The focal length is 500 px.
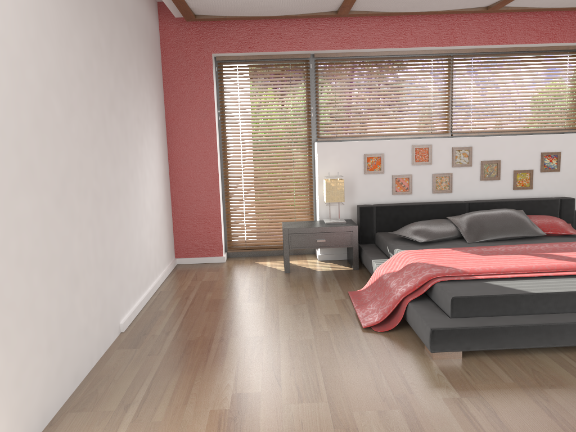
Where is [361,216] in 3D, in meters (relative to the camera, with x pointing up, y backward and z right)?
(0.00, -4.89, 0.72)

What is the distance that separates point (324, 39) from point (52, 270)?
3573 millimetres

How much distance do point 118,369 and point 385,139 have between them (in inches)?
142

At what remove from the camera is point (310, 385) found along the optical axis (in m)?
2.51

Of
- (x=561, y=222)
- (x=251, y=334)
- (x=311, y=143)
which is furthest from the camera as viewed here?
(x=311, y=143)

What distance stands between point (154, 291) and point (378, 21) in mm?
3324

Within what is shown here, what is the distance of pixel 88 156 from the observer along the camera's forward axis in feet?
9.37

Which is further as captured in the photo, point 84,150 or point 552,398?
point 84,150

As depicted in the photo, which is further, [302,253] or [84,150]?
[302,253]

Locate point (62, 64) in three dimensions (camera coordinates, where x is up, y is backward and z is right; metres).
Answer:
(0.77, -2.54, -1.15)

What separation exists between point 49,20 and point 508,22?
4.31 m

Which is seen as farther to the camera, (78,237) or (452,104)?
(452,104)

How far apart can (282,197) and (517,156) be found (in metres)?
2.43

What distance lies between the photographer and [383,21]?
491 cm

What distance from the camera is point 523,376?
8.26 ft

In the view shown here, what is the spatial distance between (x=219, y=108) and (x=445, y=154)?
7.73 ft

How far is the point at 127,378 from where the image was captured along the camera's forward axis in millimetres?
2654

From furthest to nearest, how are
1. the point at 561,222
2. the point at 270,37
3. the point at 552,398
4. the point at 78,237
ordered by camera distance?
the point at 270,37 → the point at 561,222 → the point at 78,237 → the point at 552,398

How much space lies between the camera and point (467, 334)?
2.70m

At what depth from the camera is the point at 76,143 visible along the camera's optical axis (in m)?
2.69

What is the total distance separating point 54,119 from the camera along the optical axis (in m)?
2.42

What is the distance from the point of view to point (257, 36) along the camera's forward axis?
4891 millimetres

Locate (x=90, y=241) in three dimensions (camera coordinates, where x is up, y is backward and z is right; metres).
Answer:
(-0.14, -2.84, -1.12)
